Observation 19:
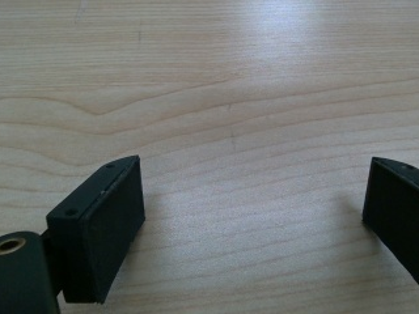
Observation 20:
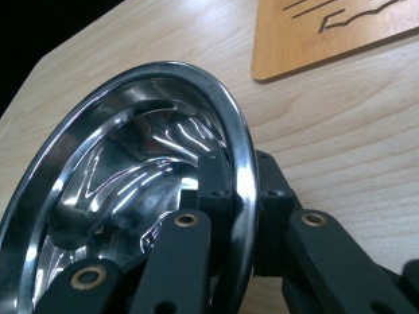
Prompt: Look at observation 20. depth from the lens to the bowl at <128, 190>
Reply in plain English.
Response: That's 6.9 inches.

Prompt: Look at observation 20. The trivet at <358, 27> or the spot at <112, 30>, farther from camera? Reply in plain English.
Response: The spot at <112, 30>, by depth.

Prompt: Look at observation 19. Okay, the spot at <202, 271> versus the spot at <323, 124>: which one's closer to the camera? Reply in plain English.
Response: The closer one is the spot at <202, 271>.

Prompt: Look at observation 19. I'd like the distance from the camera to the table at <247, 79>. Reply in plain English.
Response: The camera is 5.6 inches from the table at <247, 79>.

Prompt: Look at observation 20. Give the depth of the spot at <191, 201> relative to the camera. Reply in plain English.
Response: Maybe 3.5 inches.

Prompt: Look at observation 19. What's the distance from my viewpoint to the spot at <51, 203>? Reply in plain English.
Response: Looks like 4.6 inches.

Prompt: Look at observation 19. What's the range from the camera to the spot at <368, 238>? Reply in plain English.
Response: Its depth is about 4.1 inches.

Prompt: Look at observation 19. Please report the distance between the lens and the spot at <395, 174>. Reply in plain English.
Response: Roughly 2.9 inches.

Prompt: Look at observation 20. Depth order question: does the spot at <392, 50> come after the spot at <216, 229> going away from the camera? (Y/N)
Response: Y.

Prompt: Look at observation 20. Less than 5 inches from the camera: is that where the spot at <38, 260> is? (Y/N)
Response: N.

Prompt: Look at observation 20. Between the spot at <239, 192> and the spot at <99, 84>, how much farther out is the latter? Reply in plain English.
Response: Something like 11.3 inches.

